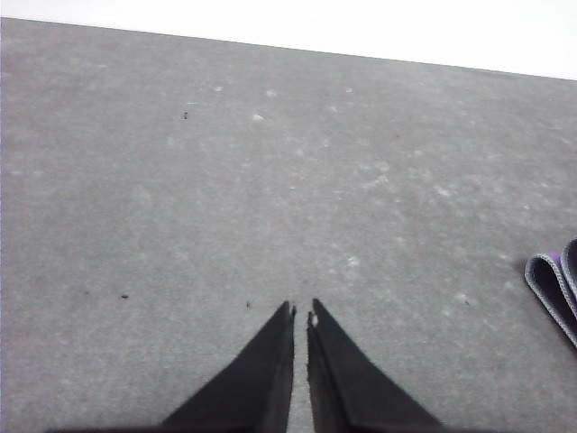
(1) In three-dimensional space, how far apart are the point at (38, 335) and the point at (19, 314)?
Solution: 2 centimetres.
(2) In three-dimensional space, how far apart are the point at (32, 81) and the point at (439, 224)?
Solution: 46 centimetres.
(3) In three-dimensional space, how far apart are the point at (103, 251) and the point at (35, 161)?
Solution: 13 centimetres.
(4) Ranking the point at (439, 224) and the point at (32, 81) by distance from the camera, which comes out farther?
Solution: The point at (32, 81).
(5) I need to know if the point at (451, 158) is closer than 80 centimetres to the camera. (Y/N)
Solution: Y.
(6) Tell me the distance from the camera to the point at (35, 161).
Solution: 34 centimetres.
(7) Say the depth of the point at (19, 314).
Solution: 23 centimetres.
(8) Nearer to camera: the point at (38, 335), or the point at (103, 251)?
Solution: The point at (38, 335).
